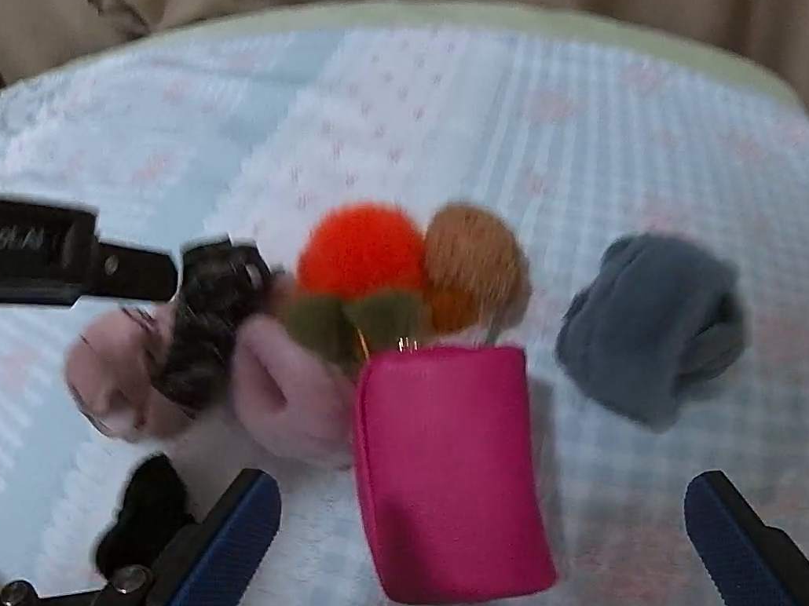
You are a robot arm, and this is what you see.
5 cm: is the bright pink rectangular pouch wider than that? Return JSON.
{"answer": true}
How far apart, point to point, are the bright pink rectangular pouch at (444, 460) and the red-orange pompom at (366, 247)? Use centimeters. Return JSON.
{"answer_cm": 11.3}
